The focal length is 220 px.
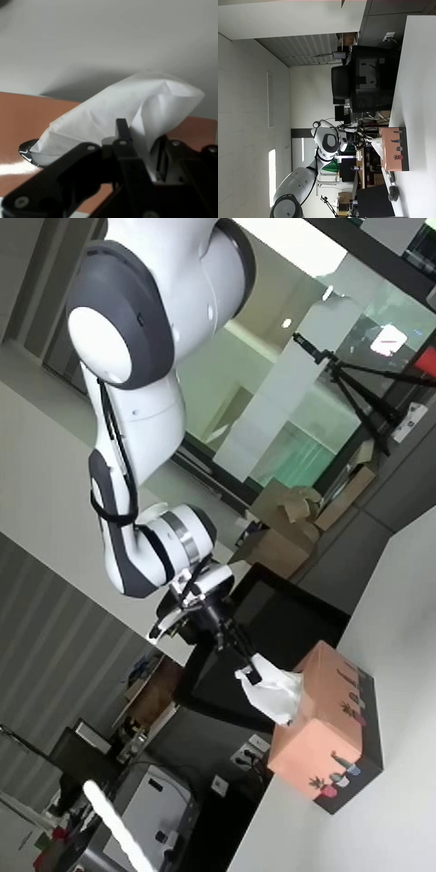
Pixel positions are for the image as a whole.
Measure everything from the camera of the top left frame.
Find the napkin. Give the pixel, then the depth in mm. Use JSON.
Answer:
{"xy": [102, 113], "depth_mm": 180}

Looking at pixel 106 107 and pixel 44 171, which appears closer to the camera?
pixel 44 171

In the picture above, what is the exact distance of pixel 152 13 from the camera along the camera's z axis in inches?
13.75

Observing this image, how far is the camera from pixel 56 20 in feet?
1.175

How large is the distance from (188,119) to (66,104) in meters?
0.125

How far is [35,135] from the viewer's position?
0.230 metres

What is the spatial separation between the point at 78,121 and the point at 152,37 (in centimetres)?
22.3

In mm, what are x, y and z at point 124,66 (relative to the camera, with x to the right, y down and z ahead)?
(25, -67, 351)

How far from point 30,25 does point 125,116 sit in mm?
276

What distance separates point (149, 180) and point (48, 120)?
0.532 ft

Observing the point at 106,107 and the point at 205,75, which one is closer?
the point at 106,107

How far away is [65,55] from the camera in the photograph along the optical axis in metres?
0.357

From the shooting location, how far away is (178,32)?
347 millimetres

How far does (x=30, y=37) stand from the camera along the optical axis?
360 mm

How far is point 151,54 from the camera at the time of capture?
34.9cm

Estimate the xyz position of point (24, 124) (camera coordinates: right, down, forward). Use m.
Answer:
(-0.090, 0.016, 0.232)

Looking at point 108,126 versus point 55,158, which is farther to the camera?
point 55,158

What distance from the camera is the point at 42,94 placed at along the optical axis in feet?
1.175
